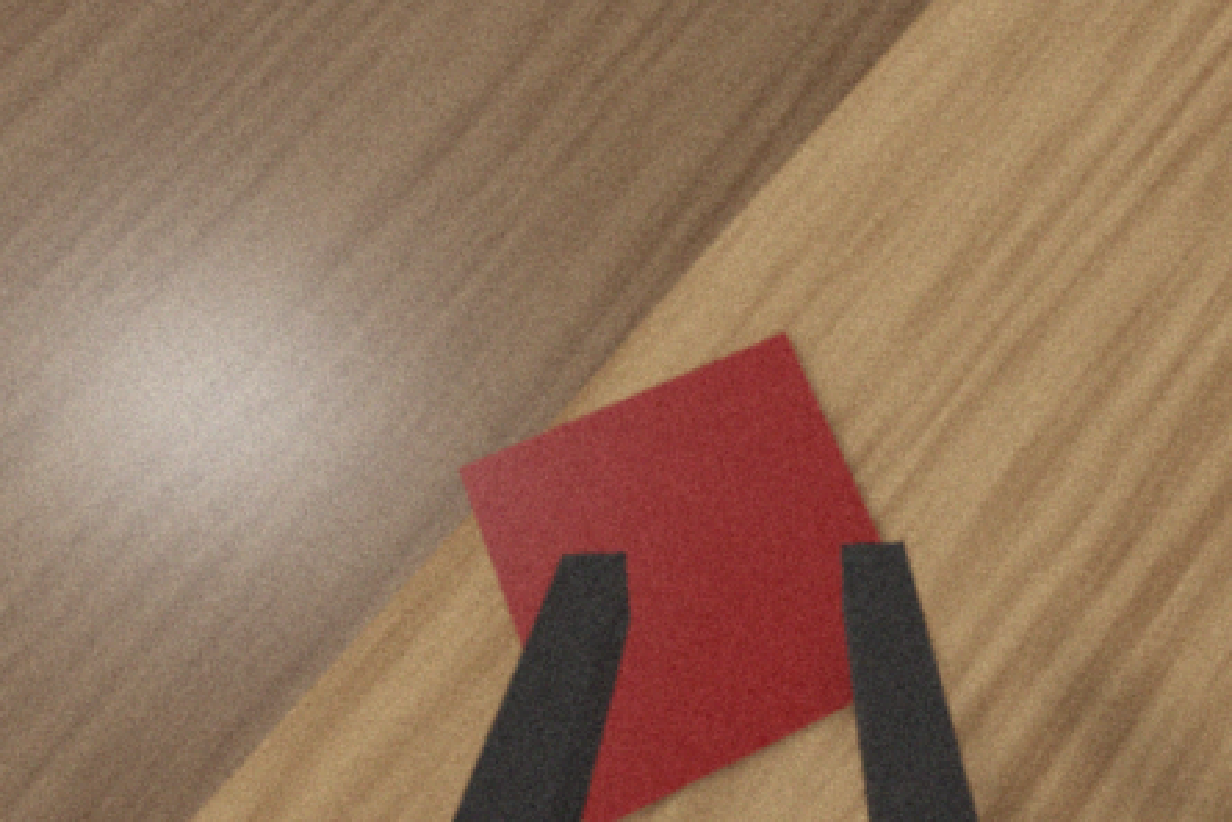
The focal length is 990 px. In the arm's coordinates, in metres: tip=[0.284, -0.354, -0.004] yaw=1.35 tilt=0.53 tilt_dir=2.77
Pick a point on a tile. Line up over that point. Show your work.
Tile: pixel (704, 557)
Spot straight below the gripper: (724, 579)
Offset right in the picture ~ -0.005 m
Offset up in the picture ~ 0.006 m
Picture right, in the arm's axes = (cos(yaw), sin(yaw)) = (cos(1.35), sin(1.35)) = (0.219, 0.976)
Picture up, in the arm's axes = (-sin(yaw), cos(yaw)) = (-0.976, 0.219)
Move = offset right * picture right + offset up * picture up = -0.005 * (0.219, 0.976) + 0.006 * (-0.976, 0.219) = (-0.007, -0.004) m
Target = tip + move = (0.284, -0.354) + (-0.007, -0.004) = (0.277, -0.358) m
Length of the move = sqrt((-0.007)**2 + (-0.004)**2) = 0.008 m
Lined up already (within 0.02 m)? 0.008 < 0.02, so yes
